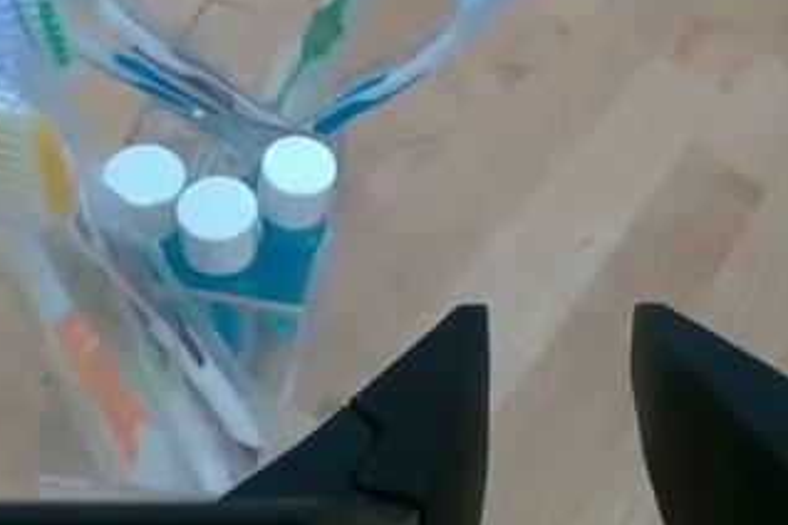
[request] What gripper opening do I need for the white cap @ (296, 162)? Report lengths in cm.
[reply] 2.0
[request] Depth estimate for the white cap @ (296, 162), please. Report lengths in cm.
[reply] 24.2
